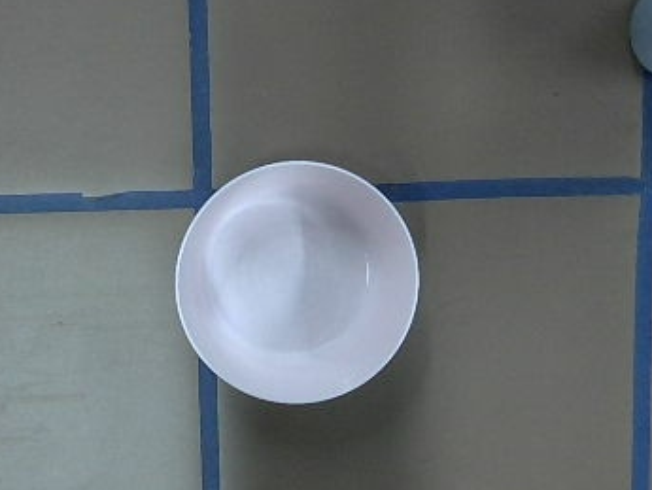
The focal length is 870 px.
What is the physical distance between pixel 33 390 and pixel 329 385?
16.1cm

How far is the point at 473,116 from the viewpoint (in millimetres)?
477

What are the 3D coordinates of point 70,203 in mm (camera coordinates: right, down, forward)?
(-135, -22, 454)

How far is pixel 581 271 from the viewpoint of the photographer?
49.2 centimetres

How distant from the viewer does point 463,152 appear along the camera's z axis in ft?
1.568

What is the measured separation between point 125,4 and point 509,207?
9.06 inches

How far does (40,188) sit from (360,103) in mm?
175

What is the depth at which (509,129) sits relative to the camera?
48.0cm

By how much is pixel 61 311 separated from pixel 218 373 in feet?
0.321

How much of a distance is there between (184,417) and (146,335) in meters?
0.050

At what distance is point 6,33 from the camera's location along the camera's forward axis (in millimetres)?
442

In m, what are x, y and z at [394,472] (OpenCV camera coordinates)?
(0.037, 0.126, 0.489)

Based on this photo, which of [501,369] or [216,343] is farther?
[501,369]

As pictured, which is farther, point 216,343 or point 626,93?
point 626,93

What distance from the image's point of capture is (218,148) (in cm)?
46.1

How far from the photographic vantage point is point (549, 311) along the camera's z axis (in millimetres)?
492

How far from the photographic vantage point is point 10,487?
1.523 ft

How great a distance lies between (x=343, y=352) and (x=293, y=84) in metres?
0.144

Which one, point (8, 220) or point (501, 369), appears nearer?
point (8, 220)

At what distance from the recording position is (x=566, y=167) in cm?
48.6

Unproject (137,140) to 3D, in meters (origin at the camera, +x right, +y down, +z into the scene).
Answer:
(-0.100, -0.055, 0.456)
